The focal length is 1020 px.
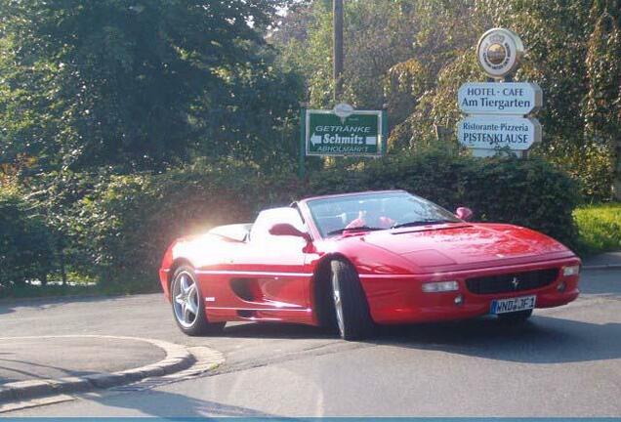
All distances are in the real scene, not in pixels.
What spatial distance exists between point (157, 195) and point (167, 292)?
19.5 ft

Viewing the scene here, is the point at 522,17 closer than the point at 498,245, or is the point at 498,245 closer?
the point at 498,245

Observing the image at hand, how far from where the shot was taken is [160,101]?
2303 cm

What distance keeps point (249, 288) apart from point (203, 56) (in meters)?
14.6

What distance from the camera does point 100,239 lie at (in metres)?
17.5

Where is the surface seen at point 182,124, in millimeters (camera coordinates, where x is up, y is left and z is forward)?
(1992, 2959, 23469)

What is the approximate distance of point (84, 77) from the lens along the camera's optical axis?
22312mm

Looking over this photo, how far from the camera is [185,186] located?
17.0 meters

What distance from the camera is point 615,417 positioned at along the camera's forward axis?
6.02 m

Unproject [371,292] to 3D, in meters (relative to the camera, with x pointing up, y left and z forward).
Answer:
(-0.68, -0.51, 8.48)

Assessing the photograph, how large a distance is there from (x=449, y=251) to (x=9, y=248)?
11.9 metres

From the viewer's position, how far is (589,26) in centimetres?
1845

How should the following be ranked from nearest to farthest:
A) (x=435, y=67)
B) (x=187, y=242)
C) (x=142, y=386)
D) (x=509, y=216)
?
1. (x=142, y=386)
2. (x=187, y=242)
3. (x=509, y=216)
4. (x=435, y=67)

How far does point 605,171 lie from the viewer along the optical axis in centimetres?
2392

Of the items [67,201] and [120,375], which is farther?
[67,201]

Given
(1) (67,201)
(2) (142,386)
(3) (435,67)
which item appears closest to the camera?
(2) (142,386)

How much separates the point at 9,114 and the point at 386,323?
658 inches

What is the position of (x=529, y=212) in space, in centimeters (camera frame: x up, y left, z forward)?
(-2, -337, 1565)

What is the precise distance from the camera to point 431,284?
318 inches

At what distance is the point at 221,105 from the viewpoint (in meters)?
23.2

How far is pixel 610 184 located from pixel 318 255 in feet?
53.6

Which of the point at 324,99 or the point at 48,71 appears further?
the point at 324,99

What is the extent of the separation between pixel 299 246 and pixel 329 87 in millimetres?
22021
